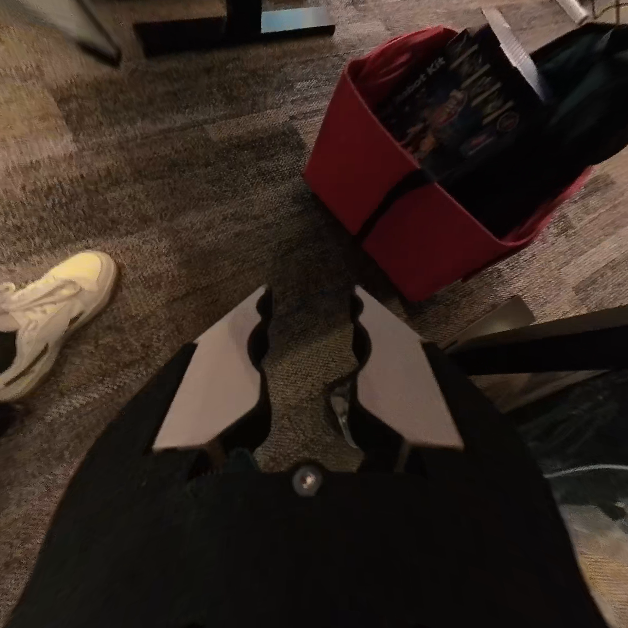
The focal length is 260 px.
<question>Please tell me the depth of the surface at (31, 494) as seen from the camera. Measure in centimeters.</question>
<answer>42.6 cm</answer>
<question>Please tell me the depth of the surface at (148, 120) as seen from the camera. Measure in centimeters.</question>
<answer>62.7 cm</answer>
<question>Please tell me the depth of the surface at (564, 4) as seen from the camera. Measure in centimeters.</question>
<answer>116.3 cm</answer>
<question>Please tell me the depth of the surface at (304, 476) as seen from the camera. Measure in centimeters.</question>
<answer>5.3 cm</answer>
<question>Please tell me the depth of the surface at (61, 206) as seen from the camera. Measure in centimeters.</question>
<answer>54.0 cm</answer>
